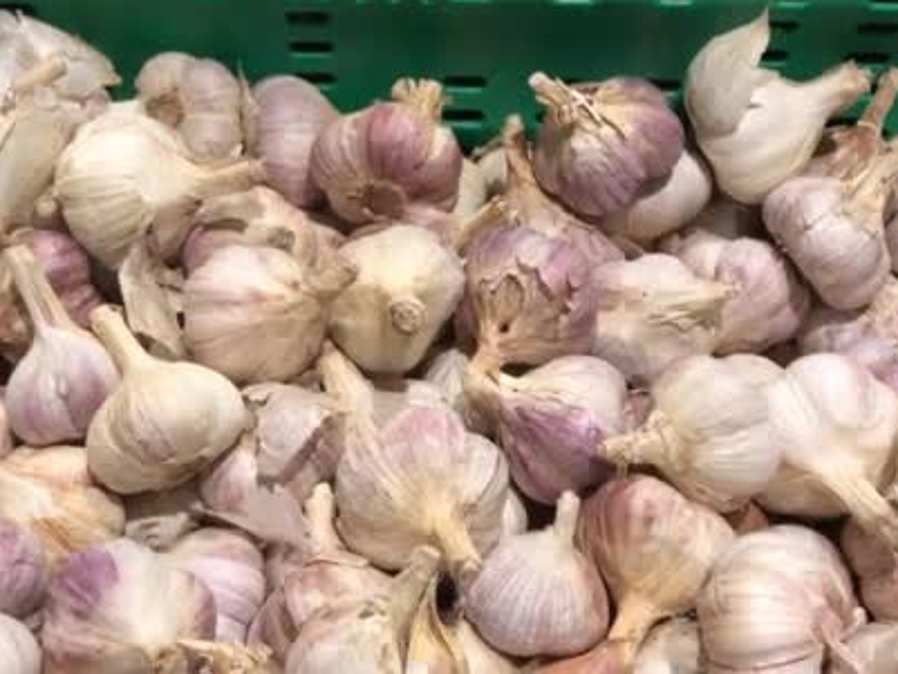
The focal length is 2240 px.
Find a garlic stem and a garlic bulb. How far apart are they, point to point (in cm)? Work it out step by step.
Garlic stem: pixel (36, 292), depth ≈ 76.0 cm
Garlic bulb: pixel (32, 491), depth ≈ 73.9 cm
Offset in the image plane ≈ 6.6 cm
Depth offset = 76.0 - 73.9 = 2.1 cm
Distance = √(offset in the image plane² + depth offset²) = √(6.6² + 2.1²) = 6.9 cm
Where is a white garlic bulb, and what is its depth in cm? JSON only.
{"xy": [135, 184], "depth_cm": 77.2}
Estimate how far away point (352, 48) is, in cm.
87.2
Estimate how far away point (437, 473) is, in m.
0.715
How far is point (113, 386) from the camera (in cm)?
75.3
